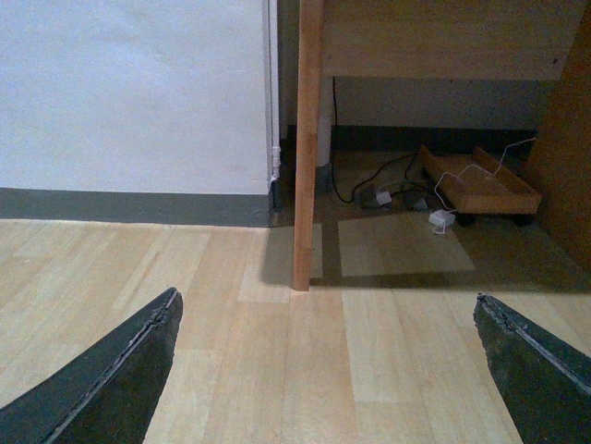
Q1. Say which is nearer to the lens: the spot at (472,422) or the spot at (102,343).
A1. The spot at (102,343)

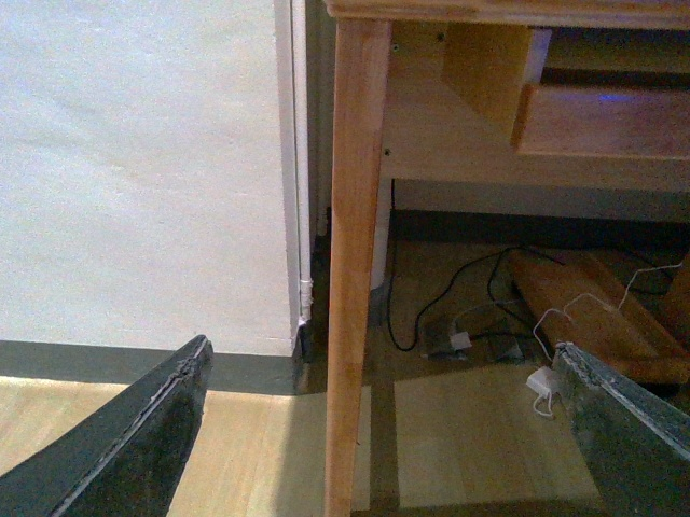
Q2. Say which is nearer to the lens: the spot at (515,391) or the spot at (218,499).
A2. The spot at (218,499)

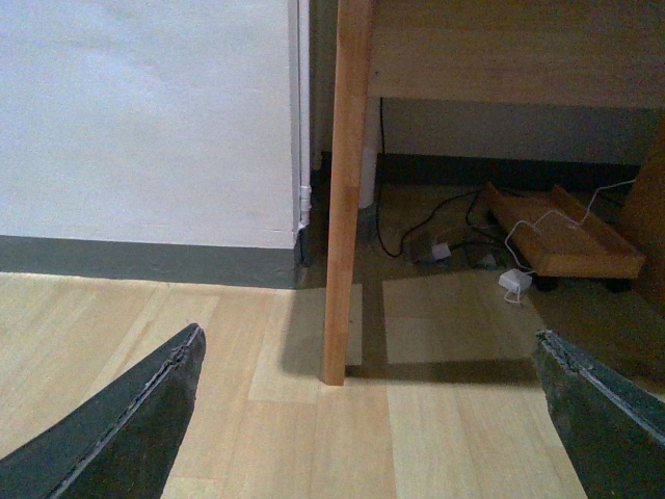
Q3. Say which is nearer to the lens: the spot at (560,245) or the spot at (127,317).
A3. The spot at (127,317)

